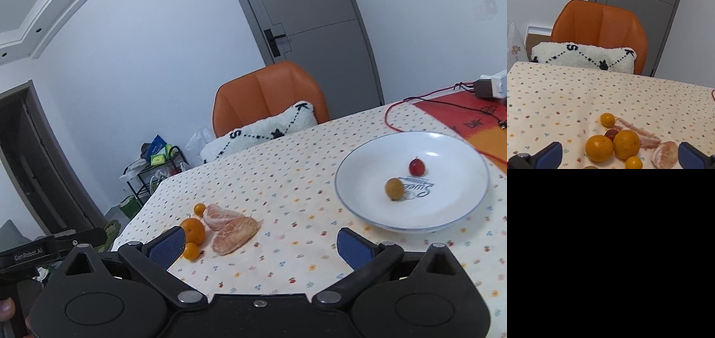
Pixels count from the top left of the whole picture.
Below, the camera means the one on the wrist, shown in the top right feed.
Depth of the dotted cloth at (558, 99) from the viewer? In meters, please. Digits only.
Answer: 0.391
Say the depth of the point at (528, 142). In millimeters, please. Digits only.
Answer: 268
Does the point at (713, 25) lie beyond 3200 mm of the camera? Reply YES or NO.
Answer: NO
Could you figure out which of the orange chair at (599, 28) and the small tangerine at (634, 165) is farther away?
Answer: orange chair
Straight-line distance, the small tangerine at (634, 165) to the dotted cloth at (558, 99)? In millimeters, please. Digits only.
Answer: 207
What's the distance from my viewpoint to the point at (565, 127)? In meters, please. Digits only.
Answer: 0.318
